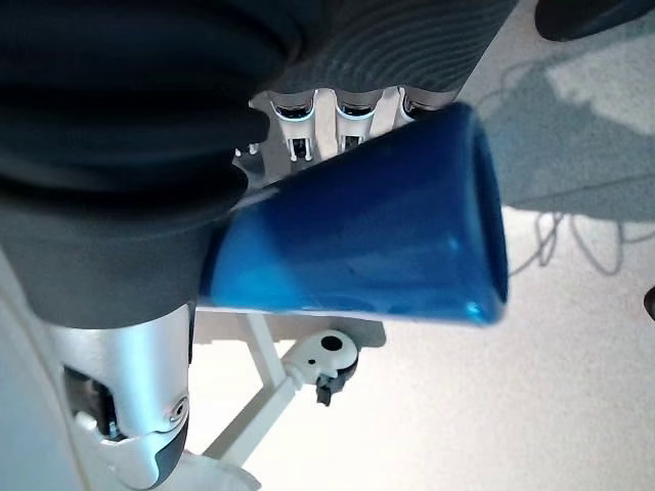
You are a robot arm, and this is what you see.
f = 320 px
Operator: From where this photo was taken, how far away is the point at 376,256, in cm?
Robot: about 7.7 centimetres
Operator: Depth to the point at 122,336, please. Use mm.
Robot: about 95 millimetres
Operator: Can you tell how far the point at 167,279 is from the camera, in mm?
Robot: about 89 millimetres
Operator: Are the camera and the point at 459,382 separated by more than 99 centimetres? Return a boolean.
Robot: false
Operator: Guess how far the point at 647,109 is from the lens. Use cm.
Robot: about 36.5 centimetres
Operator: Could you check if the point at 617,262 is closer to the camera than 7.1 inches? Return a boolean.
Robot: false
